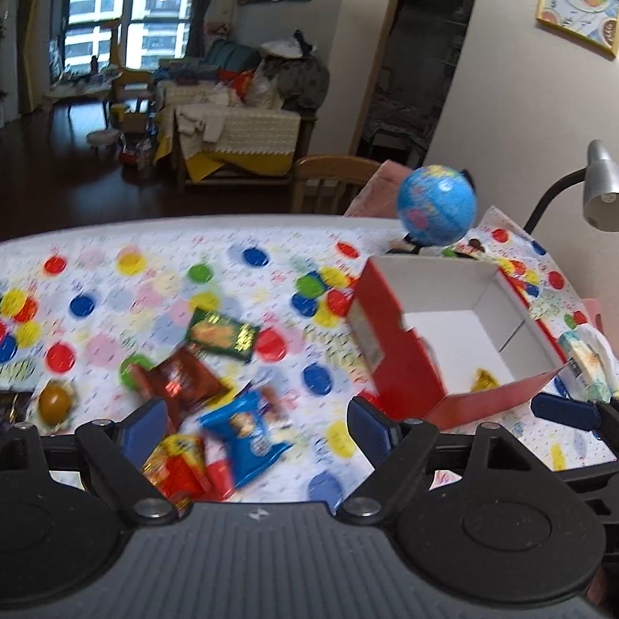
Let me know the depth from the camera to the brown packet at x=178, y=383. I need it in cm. approximately 33.9cm
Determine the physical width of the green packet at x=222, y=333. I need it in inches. approximately 2.0in
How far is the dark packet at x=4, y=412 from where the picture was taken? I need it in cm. approximately 29.7cm
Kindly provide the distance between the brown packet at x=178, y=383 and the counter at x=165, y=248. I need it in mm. approximately 290mm
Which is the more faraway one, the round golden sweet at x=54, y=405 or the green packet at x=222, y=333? the green packet
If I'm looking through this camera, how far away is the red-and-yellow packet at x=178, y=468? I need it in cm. approximately 26.9cm
